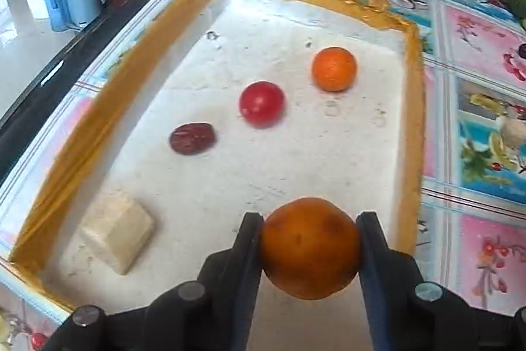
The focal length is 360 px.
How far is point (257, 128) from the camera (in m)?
0.246
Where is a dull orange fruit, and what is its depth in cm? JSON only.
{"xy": [310, 247], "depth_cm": 9.7}
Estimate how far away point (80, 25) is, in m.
1.335
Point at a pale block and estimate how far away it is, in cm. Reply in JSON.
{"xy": [117, 236], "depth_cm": 15.6}
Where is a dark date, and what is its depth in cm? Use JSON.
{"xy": [191, 138], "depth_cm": 21.8}
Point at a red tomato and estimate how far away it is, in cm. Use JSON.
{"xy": [261, 103], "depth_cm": 23.3}
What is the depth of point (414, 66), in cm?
27.3
